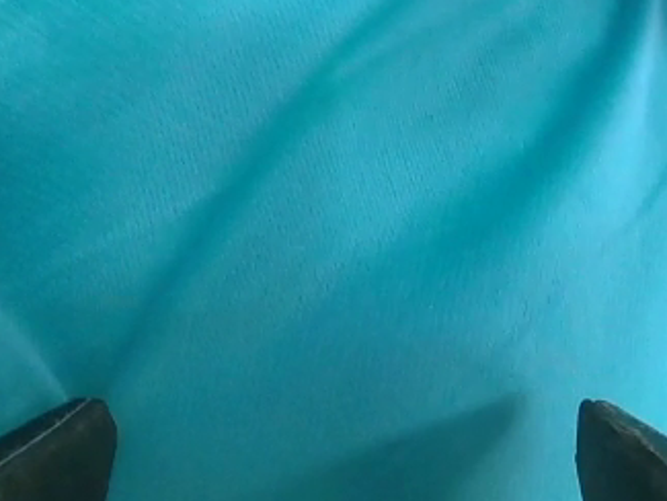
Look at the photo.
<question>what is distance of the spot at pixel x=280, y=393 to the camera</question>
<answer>16.1 centimeters.</answer>
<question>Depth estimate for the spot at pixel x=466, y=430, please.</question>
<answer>18.0 centimeters.</answer>
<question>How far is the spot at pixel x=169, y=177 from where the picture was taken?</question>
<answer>14.4 centimeters.</answer>
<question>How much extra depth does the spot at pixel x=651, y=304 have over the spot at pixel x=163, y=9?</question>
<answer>6.6 centimeters.</answer>
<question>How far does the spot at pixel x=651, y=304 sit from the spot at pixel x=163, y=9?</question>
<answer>14.1 centimeters.</answer>
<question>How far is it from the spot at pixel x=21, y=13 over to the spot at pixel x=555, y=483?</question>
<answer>15.3 centimeters.</answer>
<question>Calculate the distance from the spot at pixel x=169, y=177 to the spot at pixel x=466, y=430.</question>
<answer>8.8 centimeters.</answer>
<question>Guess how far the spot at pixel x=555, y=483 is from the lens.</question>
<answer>19.2 centimeters.</answer>
